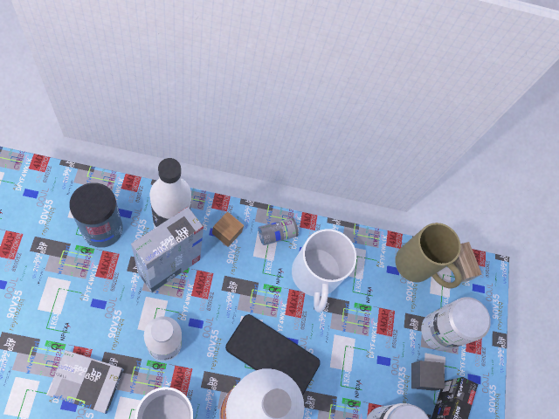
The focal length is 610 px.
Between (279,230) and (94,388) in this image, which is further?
(279,230)

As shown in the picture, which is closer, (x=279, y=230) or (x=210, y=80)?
(x=279, y=230)

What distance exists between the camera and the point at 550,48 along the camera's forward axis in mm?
1072

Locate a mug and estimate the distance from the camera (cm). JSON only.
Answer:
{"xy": [436, 249], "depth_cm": 104.2}

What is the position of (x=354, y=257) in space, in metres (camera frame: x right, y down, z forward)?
(0.116, 0.074, 0.943)

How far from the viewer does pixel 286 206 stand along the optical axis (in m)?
1.778

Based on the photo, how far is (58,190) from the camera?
1012mm

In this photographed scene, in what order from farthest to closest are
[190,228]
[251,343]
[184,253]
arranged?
[251,343] > [184,253] > [190,228]

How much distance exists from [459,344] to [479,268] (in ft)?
0.514

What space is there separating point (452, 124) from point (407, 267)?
0.470 m

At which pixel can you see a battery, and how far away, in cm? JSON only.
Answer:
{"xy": [278, 231], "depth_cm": 101.0}

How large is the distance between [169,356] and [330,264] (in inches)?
12.15

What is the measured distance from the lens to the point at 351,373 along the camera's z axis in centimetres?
97.9

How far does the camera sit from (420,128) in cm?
138.7

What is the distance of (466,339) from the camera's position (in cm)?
90.3

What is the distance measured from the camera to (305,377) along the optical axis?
0.957 meters

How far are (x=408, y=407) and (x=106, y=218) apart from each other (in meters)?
0.509

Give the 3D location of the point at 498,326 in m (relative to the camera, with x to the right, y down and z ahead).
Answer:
(0.376, 0.202, 1.044)

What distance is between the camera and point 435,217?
1.838 meters

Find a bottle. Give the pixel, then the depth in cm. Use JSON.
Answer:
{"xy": [163, 338], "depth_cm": 82.9}
